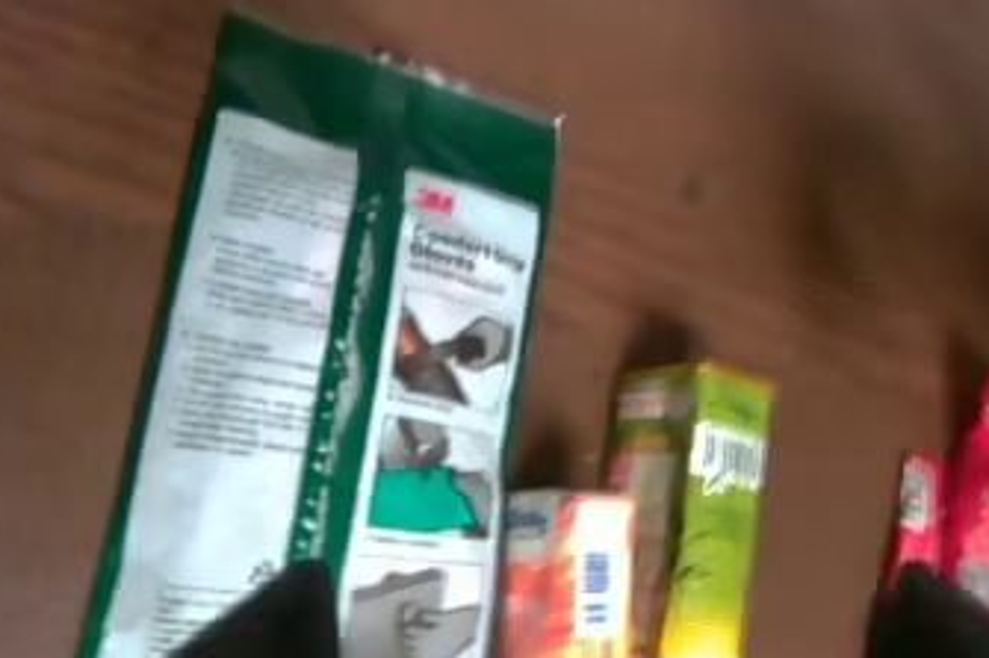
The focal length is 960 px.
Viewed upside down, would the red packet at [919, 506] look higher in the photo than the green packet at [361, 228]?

yes

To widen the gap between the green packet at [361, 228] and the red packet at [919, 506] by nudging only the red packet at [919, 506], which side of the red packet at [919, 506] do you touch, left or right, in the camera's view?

left

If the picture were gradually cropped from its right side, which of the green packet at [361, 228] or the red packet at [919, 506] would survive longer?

the green packet

